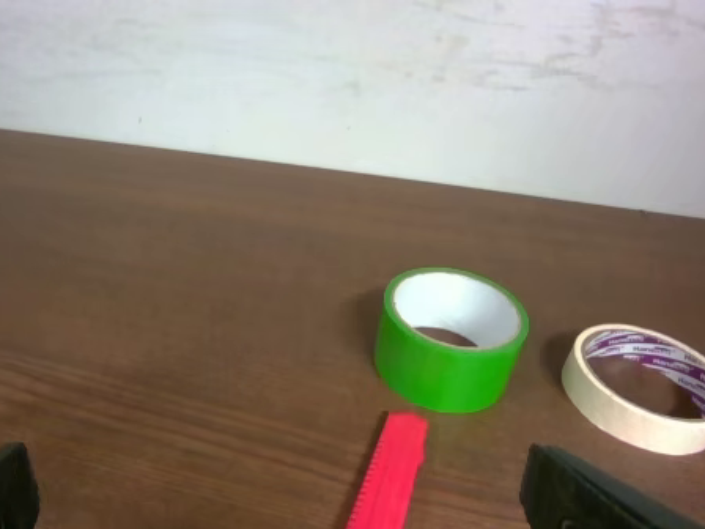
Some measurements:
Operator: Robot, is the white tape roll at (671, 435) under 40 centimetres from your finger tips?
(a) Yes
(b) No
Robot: (a) Yes
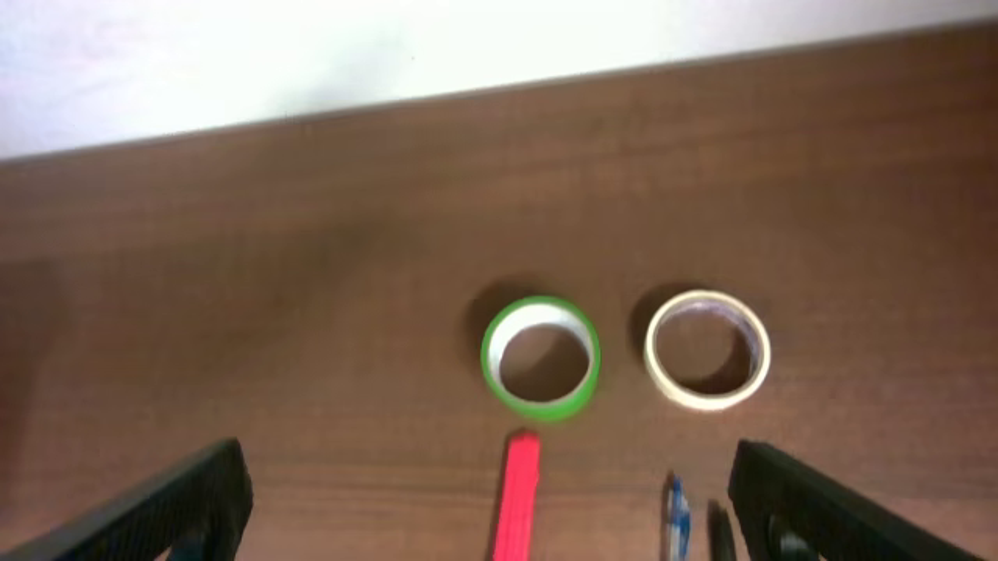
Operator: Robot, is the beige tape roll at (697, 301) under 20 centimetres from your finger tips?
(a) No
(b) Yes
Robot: (a) No
